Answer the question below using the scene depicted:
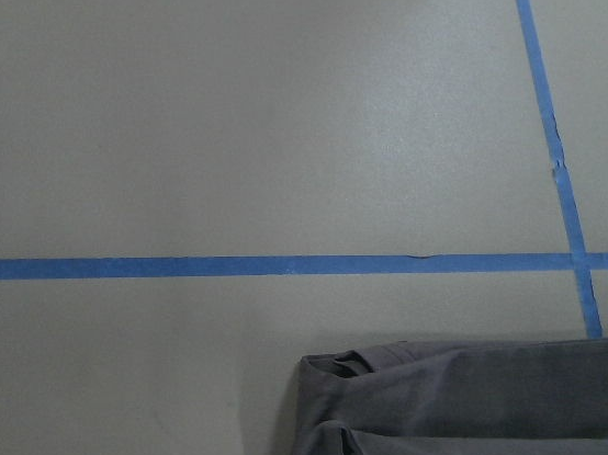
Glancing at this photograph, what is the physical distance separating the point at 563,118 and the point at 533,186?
55mm

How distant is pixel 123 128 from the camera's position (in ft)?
0.91

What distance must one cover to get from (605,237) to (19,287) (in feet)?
1.05

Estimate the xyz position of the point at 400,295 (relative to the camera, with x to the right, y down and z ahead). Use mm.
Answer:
(51, 36, 270)

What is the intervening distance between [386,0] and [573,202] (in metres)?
0.17

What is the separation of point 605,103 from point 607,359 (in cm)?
16.5

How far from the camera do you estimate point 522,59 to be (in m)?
0.33

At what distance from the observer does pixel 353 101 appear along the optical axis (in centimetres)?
30.3

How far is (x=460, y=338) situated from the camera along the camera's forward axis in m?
0.27

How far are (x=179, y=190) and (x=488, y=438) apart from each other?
20.4 cm

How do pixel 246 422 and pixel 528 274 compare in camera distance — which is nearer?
pixel 246 422

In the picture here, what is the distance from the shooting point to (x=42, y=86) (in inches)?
11.01

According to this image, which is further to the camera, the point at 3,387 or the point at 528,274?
the point at 528,274

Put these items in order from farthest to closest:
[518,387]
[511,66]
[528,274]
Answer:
1. [511,66]
2. [528,274]
3. [518,387]

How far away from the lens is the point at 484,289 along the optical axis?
27.8 centimetres

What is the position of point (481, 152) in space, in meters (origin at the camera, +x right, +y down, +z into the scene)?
(0.106, -0.045, 0.304)

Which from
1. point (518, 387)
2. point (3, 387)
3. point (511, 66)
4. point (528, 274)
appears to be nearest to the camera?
point (3, 387)

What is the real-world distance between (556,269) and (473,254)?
0.165 ft

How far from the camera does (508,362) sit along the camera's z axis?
26.6 centimetres

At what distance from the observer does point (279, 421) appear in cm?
24.3

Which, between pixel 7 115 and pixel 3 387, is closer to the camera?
pixel 3 387

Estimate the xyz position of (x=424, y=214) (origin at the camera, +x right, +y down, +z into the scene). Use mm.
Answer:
(68, -7, 287)

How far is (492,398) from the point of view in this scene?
0.26 m
